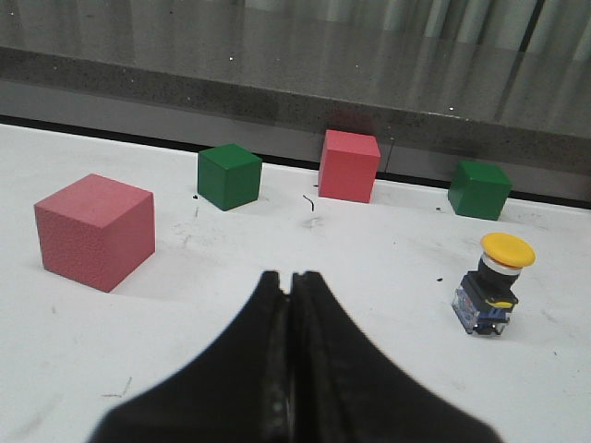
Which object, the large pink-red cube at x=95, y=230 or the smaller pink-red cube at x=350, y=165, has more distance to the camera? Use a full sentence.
Of the large pink-red cube at x=95, y=230 and the smaller pink-red cube at x=350, y=165, the camera is farther from the smaller pink-red cube.
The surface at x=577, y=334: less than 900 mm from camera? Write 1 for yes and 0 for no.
1
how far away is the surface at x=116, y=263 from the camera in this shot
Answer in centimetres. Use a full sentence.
In this image, the depth of the surface at x=116, y=263 is roughly 33.7 cm.
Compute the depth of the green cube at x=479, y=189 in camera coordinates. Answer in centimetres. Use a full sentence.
Measured from the camera, the green cube at x=479, y=189 is 50.6 cm away.
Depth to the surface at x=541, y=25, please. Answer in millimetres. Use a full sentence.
The range from the camera to the surface at x=541, y=25 is 1072 mm.
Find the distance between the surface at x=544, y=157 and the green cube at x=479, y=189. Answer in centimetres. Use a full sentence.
In the real scene, the surface at x=544, y=157 and the green cube at x=479, y=189 are separated by 11.5 cm, point to point.
